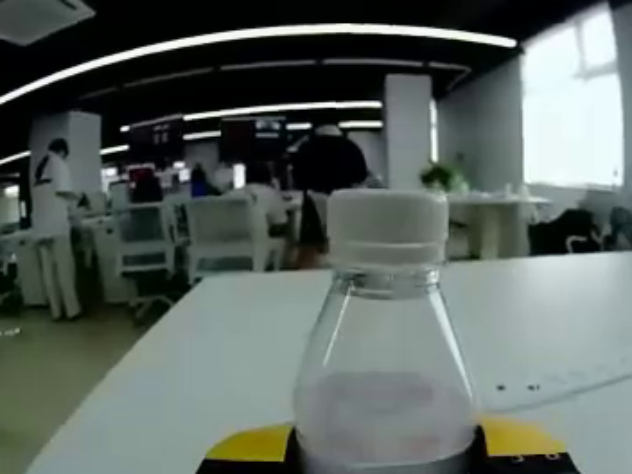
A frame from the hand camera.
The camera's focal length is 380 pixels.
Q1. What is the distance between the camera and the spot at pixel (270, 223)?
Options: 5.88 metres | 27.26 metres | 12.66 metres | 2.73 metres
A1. 2.73 metres

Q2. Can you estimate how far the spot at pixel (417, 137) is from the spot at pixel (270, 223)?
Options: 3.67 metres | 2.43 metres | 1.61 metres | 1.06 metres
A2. 3.67 metres

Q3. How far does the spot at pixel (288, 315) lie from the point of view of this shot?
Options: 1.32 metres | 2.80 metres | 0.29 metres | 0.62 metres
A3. 0.62 metres

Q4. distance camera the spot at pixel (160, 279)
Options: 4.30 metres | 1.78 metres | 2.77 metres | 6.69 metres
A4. 2.77 metres

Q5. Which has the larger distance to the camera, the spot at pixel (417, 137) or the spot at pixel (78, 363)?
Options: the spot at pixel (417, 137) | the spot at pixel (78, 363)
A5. the spot at pixel (417, 137)

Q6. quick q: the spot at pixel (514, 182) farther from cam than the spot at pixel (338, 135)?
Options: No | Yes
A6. Yes

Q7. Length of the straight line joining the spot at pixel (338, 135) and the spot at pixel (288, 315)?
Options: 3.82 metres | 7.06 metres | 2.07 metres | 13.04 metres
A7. 2.07 metres

